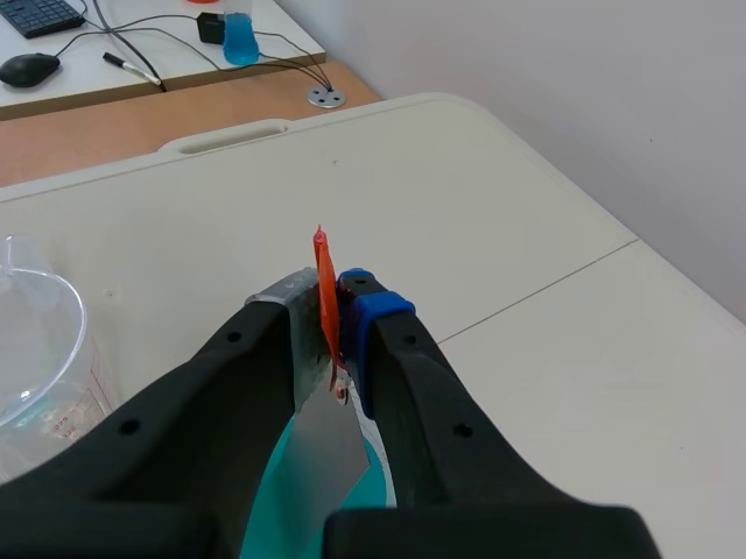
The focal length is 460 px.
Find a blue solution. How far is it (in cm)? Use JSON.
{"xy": [239, 43], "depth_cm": 85.6}
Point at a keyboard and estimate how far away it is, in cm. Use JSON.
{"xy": [37, 18], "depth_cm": 84.9}
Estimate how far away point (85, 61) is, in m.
0.810
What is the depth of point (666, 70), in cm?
46.6
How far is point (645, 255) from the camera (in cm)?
39.6
